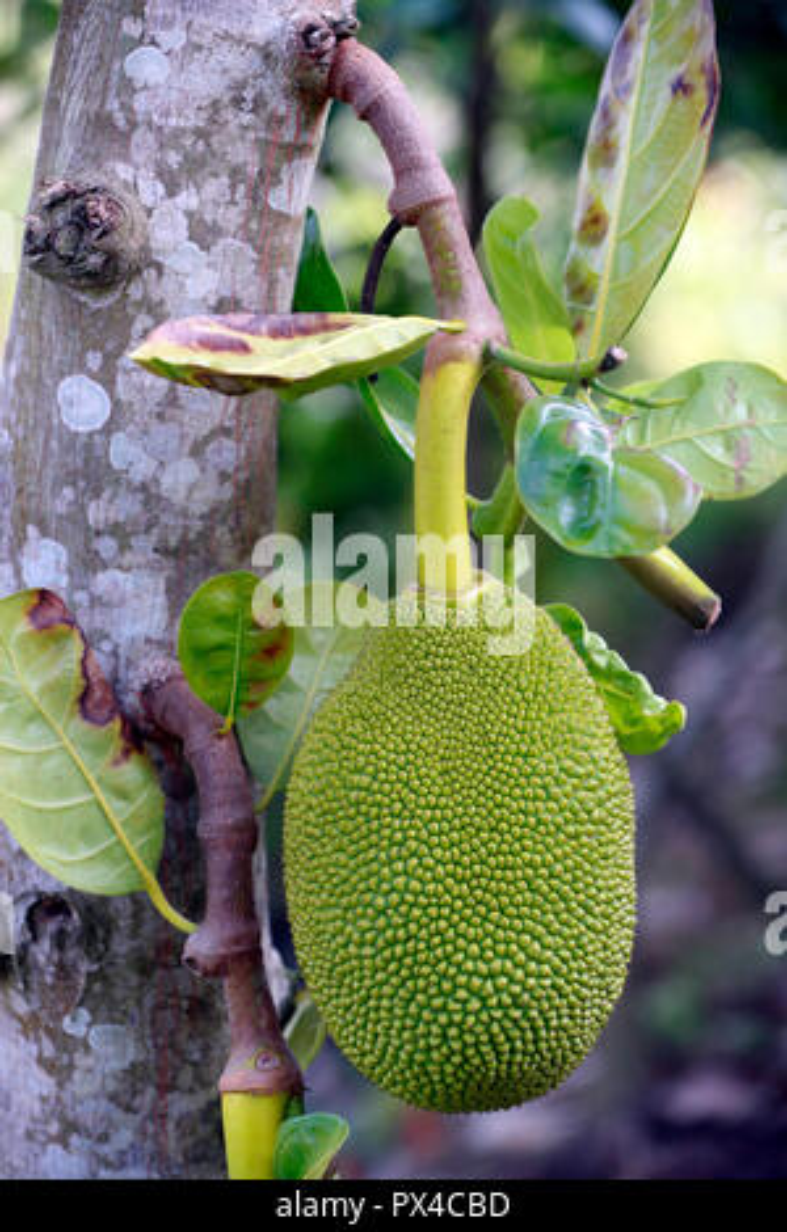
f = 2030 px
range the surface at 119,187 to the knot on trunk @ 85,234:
3.2 cm
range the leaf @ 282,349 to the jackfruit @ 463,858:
22.2 cm
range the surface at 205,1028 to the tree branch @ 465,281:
37.3 cm
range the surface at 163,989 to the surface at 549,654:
25.0 cm
